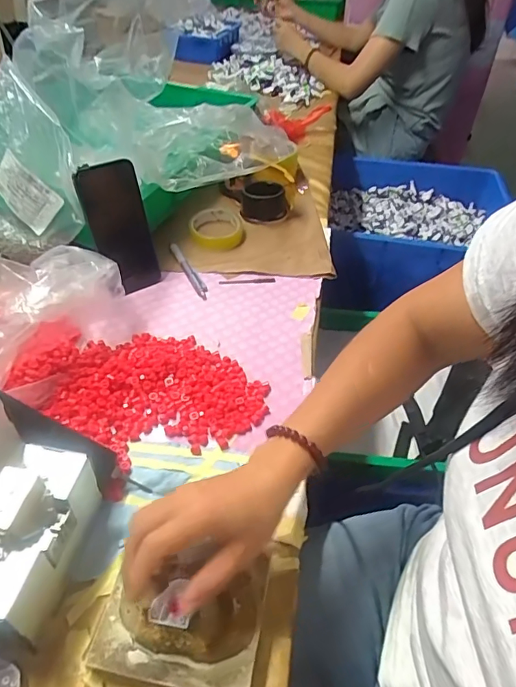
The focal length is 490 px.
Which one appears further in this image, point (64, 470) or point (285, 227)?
point (285, 227)

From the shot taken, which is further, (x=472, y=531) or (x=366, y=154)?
(x=366, y=154)

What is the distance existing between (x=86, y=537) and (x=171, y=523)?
5.04 inches

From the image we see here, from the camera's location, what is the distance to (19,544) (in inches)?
13.32

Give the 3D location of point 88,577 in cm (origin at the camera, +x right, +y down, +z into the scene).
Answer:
(-13.8, 19.2, 39.7)

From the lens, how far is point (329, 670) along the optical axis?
1.426 feet

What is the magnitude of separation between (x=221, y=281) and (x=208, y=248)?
0.080 m

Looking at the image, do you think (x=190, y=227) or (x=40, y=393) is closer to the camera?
(x=40, y=393)

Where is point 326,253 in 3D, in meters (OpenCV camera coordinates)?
(0.105, -0.138, 0.745)

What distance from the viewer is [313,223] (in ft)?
2.708

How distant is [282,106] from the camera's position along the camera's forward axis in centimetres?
132.7

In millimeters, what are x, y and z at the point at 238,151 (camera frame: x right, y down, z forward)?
(-35, -340, 858)

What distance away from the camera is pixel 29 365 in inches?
20.62

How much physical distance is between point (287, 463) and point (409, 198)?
1353mm

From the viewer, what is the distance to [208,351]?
0.580m

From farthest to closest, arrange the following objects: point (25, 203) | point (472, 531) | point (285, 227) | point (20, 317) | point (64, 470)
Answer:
point (285, 227)
point (25, 203)
point (20, 317)
point (64, 470)
point (472, 531)

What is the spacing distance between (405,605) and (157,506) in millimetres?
222

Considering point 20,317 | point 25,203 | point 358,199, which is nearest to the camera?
point 20,317

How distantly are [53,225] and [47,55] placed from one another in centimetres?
21.5

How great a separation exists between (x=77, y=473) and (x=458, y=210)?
56.76 inches

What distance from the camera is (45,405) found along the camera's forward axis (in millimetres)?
498

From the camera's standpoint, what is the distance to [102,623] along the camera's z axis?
1.159 ft

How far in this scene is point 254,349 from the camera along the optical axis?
0.596m
